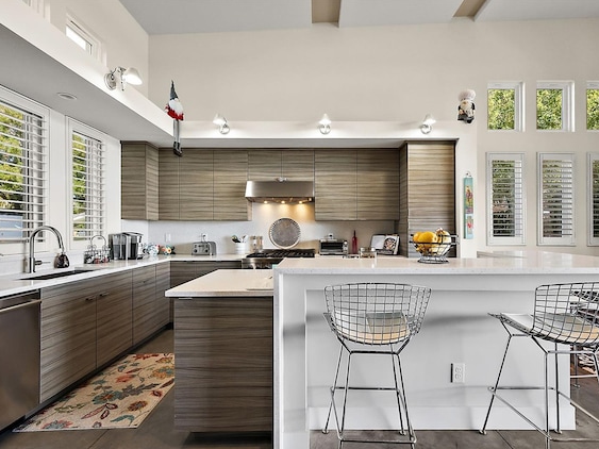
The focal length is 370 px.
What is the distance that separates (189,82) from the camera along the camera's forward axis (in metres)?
5.27

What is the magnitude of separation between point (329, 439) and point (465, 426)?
33.5 inches

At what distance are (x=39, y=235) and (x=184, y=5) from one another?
3.25 metres

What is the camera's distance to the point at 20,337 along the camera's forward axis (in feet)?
7.69

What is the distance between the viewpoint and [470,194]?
14.0 ft

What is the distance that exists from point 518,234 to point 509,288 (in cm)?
363

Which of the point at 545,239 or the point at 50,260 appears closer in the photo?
the point at 50,260

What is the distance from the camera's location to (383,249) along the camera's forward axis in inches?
191

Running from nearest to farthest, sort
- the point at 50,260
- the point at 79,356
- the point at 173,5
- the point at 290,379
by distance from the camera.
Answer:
the point at 290,379 < the point at 79,356 < the point at 50,260 < the point at 173,5

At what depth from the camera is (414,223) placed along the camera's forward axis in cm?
441

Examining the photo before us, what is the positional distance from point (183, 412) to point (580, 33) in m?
6.66

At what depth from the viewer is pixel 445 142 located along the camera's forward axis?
4.40m

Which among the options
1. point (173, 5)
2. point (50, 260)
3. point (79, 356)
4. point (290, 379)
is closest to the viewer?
point (290, 379)

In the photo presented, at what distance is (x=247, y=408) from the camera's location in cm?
214

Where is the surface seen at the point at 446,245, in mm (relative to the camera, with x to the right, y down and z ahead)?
(858, 121, 2119)

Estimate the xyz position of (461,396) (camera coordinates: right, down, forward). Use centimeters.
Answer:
(101, 107, 227)

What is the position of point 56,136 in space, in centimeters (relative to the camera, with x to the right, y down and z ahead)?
(-222, -80, 348)

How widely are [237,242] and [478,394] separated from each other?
3602mm

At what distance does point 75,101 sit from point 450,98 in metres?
4.48

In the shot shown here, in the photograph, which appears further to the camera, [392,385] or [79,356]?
[79,356]

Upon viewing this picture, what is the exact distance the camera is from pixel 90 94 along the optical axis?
3.05 metres

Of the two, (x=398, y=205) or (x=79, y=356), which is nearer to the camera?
(x=79, y=356)

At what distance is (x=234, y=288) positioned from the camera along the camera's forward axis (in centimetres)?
222
